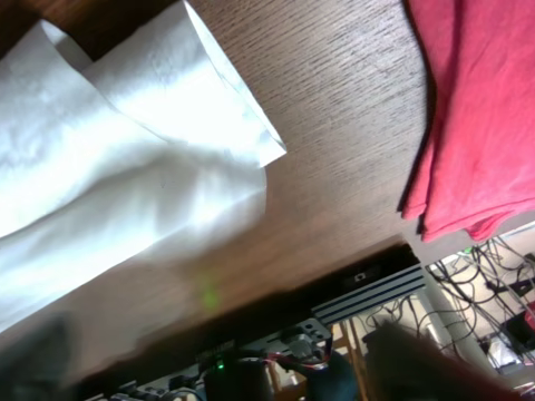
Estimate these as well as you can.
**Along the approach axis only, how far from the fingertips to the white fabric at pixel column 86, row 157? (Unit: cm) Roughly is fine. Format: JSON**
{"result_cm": 7}

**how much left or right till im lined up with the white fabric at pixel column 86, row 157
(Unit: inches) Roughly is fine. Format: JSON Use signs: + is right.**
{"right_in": -2}

